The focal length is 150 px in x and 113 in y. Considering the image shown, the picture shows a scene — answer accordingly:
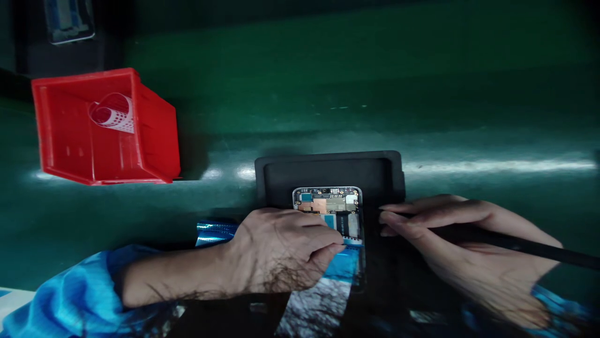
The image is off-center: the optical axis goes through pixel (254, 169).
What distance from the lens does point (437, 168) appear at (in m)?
0.17

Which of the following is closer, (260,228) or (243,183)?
(260,228)

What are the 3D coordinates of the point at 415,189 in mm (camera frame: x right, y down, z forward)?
(190, 31, 174)

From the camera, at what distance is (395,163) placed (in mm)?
157

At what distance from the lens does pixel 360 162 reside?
0.17m

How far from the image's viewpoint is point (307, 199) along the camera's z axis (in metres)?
0.17

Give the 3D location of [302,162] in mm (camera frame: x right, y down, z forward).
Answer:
(56, -12, 176)

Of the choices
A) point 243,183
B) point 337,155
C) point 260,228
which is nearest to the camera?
point 260,228

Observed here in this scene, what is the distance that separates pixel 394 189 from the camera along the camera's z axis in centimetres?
15.9

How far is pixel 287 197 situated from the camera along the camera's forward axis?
0.18m

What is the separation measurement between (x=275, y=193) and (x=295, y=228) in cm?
6.6

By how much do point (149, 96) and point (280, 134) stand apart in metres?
0.15

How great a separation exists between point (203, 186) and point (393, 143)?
0.815 ft

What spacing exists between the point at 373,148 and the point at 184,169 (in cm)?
24.5

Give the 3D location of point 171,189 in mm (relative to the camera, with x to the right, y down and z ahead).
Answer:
(-117, 35, 207)

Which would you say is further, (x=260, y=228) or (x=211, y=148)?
(x=211, y=148)

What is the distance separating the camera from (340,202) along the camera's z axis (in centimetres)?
16.9

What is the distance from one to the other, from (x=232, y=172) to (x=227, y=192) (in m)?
0.04

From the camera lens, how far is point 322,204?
17.1cm

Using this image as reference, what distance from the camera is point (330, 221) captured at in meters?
0.17

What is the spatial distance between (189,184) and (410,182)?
27.9 cm

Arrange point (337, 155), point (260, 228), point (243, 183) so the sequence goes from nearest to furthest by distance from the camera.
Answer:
point (260, 228) → point (337, 155) → point (243, 183)

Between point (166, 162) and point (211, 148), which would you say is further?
point (211, 148)
